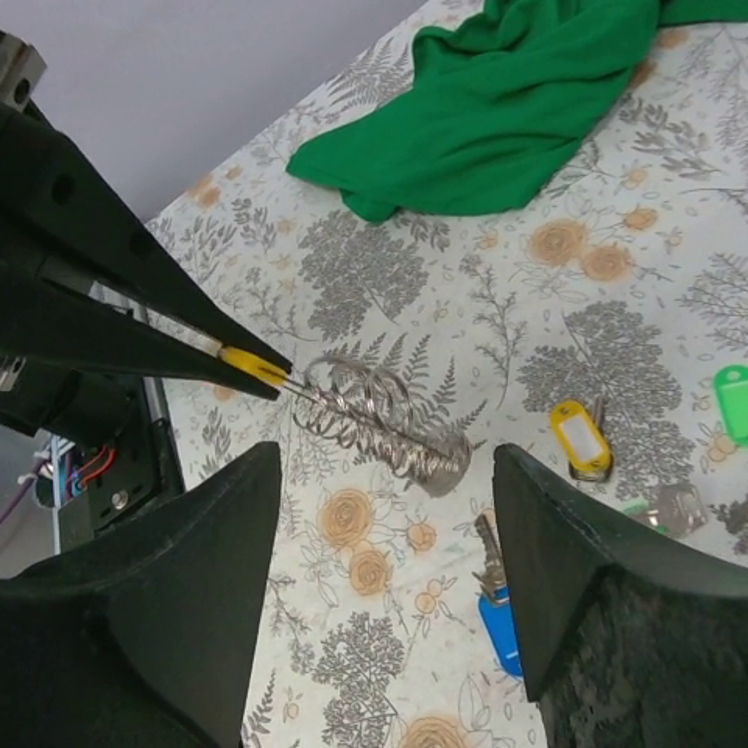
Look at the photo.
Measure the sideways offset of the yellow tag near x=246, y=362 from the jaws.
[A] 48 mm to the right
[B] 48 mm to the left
B
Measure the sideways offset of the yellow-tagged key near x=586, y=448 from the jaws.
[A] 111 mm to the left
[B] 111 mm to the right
B
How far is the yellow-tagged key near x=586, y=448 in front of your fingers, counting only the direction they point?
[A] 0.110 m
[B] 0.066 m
A
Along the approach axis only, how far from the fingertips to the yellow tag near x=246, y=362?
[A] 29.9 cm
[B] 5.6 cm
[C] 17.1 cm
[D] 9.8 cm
B
